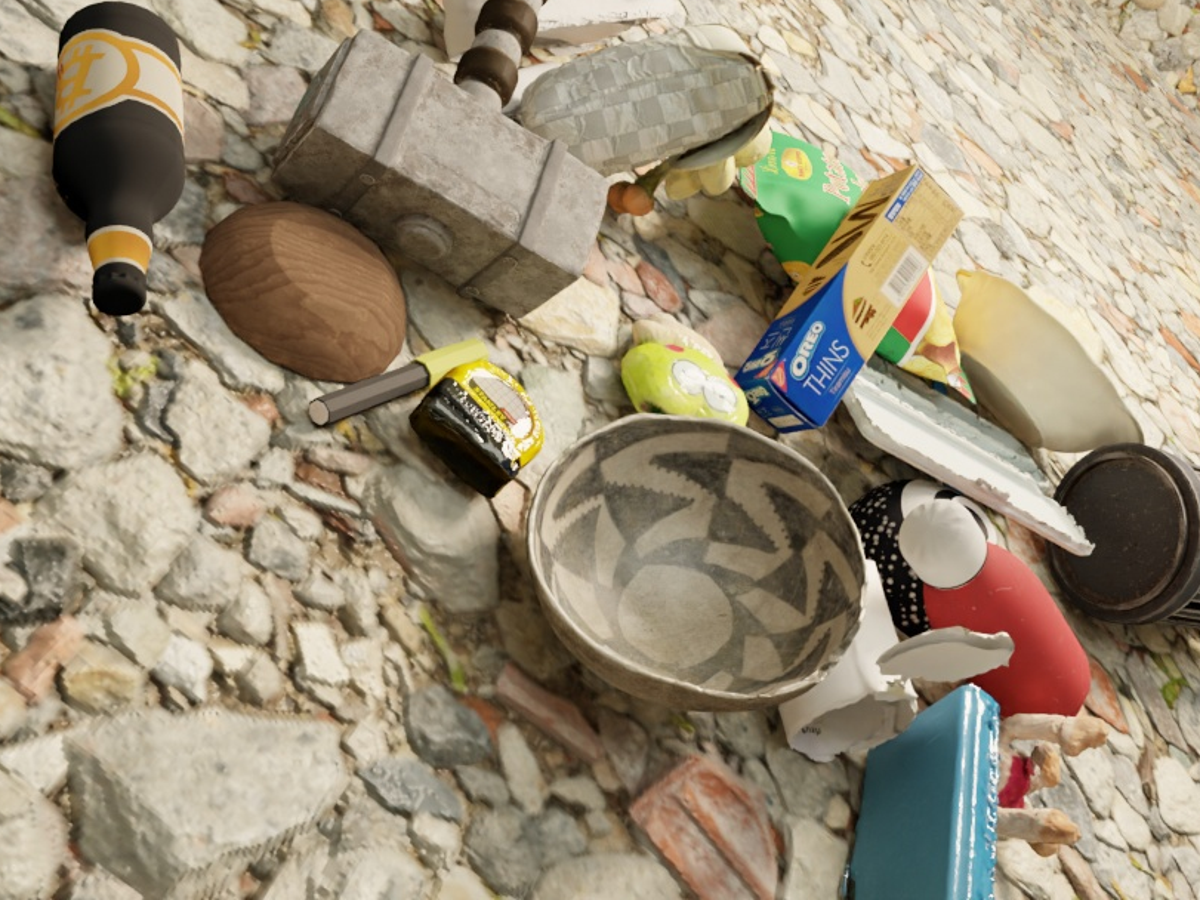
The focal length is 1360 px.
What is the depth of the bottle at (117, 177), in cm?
65.6
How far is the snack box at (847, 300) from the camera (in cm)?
95.3
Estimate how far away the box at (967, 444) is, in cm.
99.9
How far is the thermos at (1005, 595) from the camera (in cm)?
81.9
